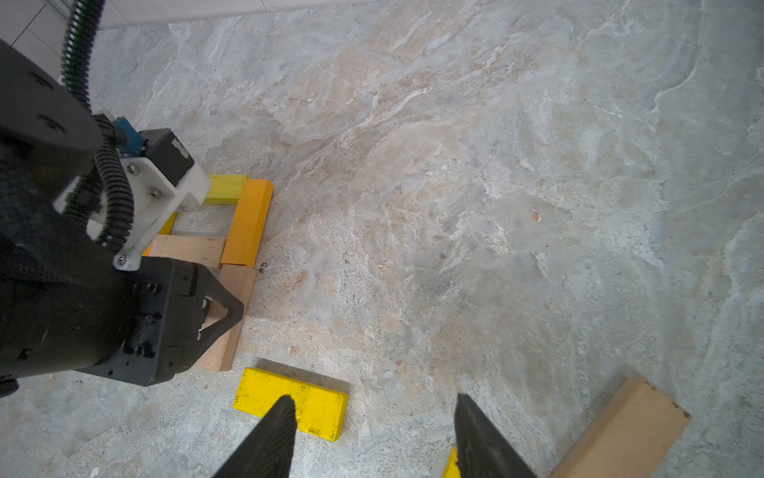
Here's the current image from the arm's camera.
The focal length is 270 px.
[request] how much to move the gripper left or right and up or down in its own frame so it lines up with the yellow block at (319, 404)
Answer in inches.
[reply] 1.6 inches left, then 4.1 inches down
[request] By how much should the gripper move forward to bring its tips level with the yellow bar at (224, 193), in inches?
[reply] 9.3 inches
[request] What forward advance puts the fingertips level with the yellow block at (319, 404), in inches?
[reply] 3.0 inches
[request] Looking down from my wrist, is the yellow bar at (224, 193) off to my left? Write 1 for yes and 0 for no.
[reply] 1
